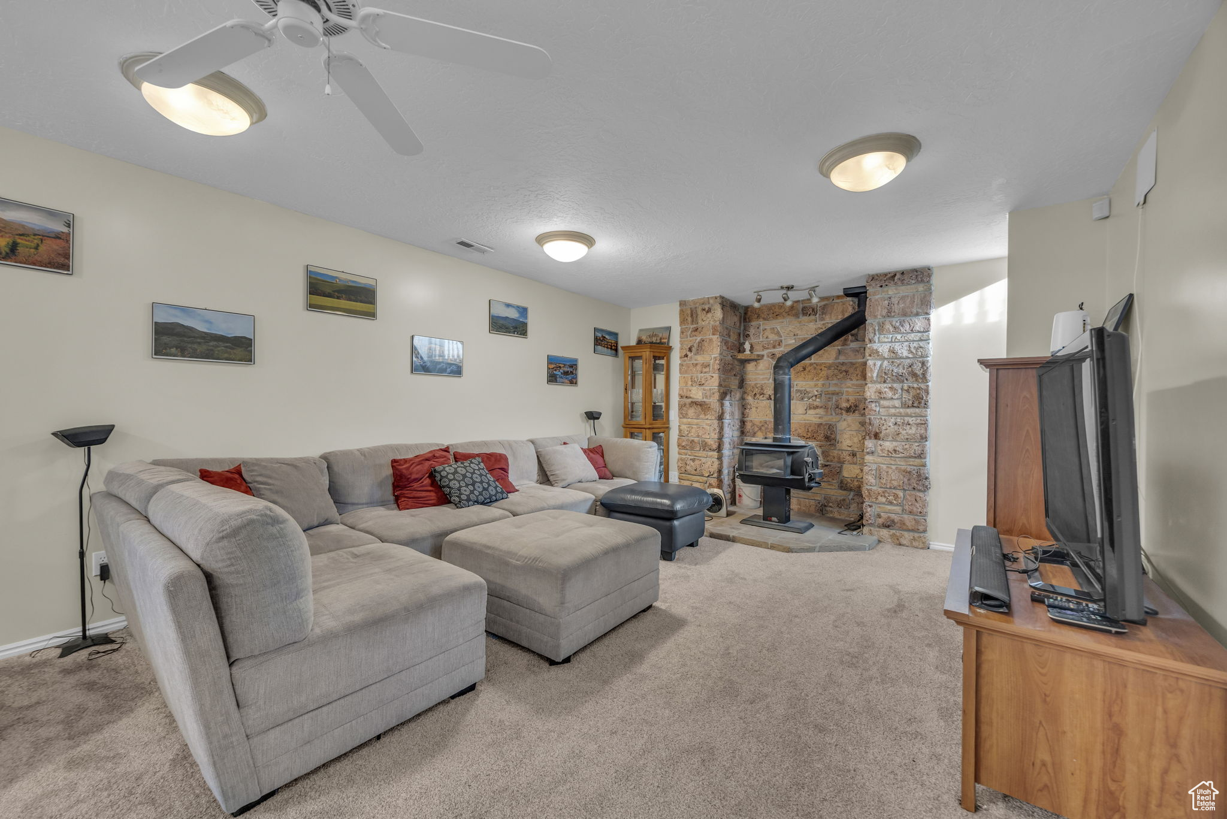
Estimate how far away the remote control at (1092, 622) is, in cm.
125.8
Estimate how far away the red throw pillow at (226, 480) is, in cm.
254.9
